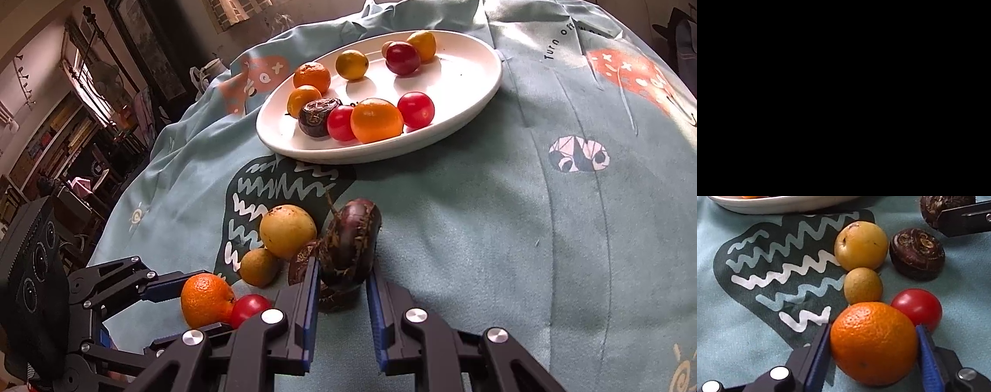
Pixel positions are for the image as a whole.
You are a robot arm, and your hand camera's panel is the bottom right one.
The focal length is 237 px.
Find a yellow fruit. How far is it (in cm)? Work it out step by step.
Pixel: (861, 245)
Opposite edges: (834, 246), (888, 245)
Size in pixels = √((888 − 834)² + (246 − 245)²) = 54 px
Real size ≈ 3.8 cm
Depth = focal length × real size ÷ size in pixels = 237 × 3.8 ÷ 54 = 16.7 cm
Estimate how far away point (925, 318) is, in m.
0.130
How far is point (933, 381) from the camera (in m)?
0.079
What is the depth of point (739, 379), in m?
0.113
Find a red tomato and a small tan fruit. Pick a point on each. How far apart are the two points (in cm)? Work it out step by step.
Red tomato: at (917, 307), depth ≈ 13.1 cm
Small tan fruit: at (863, 286), depth ≈ 14.3 cm
Offset across the image ≈ 3.3 cm
Depth offset = 14.3 − 13.1 = 1.2 cm
Distance = √(offset across the image² + depth offset²) = √(3.3² + 1.2²) = 3.5 cm
